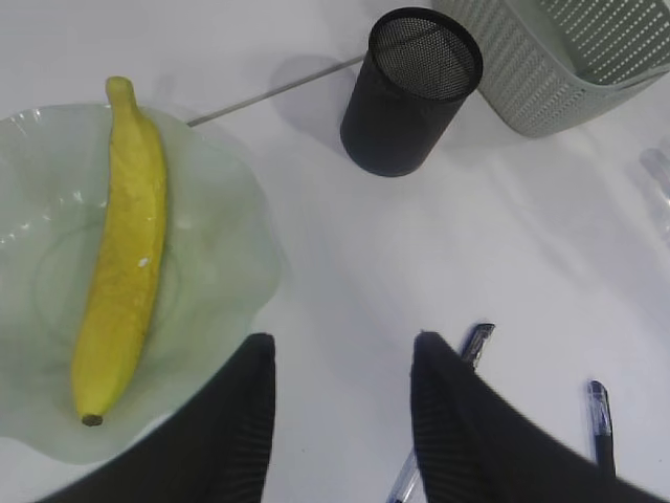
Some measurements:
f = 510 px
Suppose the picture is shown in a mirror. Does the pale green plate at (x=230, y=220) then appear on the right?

yes

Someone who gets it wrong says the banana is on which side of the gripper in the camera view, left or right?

right

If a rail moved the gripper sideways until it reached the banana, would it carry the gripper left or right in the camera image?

left

